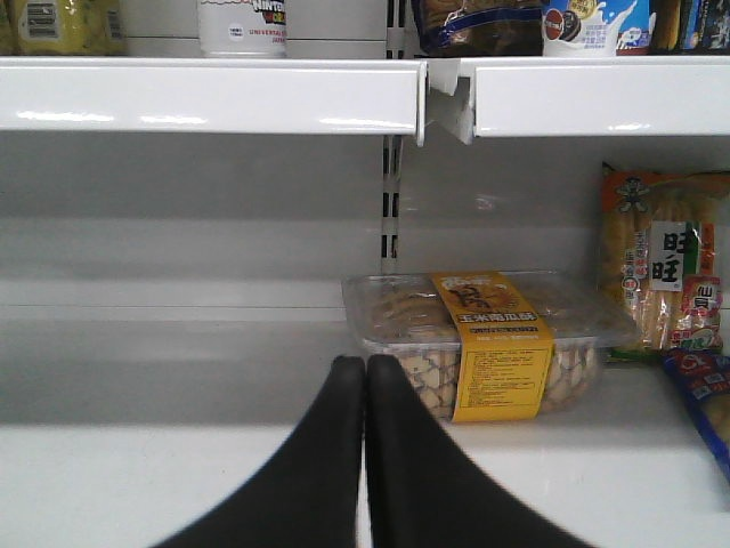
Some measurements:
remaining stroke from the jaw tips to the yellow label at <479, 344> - 283 mm
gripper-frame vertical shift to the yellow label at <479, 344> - Down 151 mm
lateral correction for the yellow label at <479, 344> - Right
